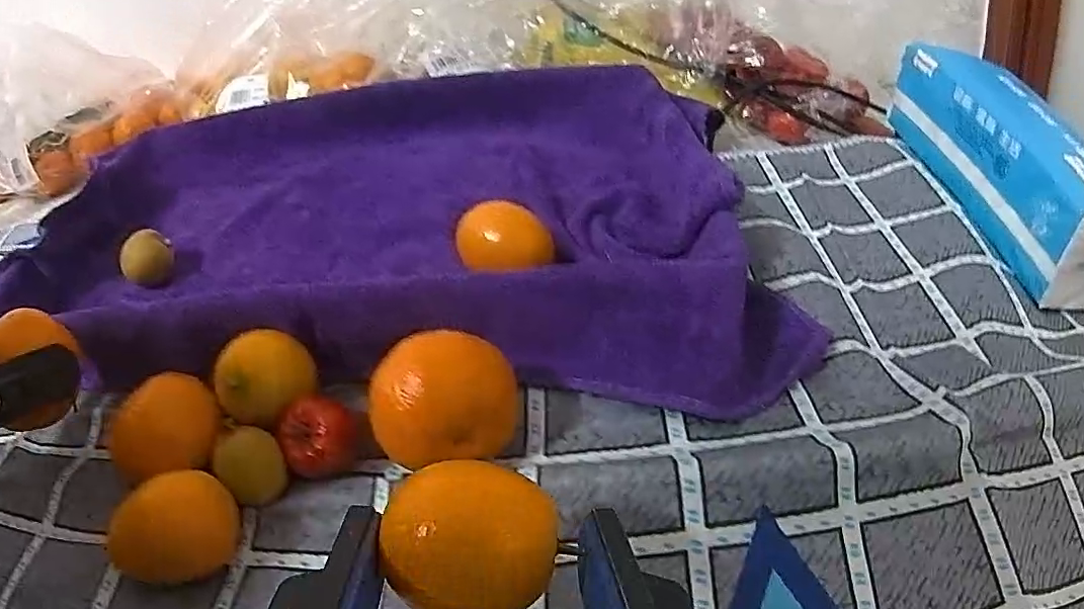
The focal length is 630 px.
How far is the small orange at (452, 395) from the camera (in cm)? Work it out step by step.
Physical span ≈ 4.1 cm
Edges: (368, 408), (517, 386)
Span in the image = √((517 − 368)² + (408 − 386)²) = 151 px
Depth = focal length × physical span ÷ span in the image = 630 × 4.1 ÷ 151 = 17.1 cm
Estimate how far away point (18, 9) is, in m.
0.41
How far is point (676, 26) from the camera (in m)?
0.32
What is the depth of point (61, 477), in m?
0.19
